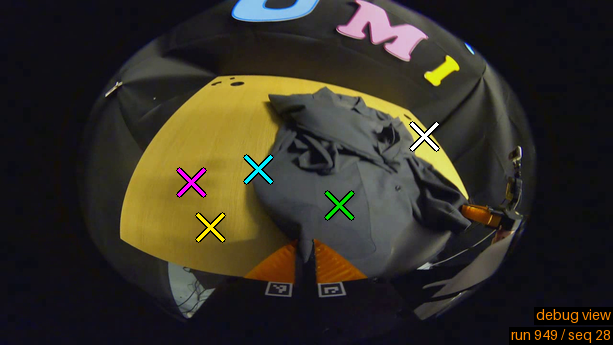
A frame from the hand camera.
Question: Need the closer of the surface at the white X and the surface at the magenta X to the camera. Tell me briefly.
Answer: The surface at the magenta X is the nearer one.

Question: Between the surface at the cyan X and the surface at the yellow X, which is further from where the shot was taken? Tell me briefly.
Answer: The surface at the cyan X.

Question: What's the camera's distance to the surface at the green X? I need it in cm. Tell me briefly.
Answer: Around 21.7 cm.

